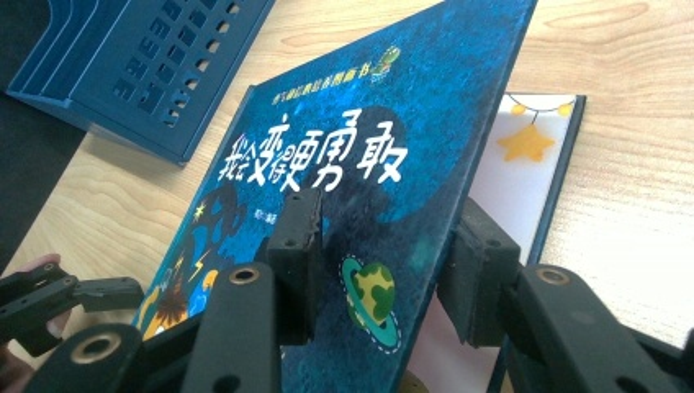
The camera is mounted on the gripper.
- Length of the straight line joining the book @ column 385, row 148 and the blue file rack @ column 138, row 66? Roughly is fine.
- 0.23 meters
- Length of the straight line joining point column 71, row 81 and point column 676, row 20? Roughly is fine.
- 0.38 meters
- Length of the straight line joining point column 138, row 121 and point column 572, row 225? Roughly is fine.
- 0.27 meters
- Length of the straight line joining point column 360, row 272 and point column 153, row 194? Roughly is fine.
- 0.27 meters
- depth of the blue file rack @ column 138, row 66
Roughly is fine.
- 0.25 meters
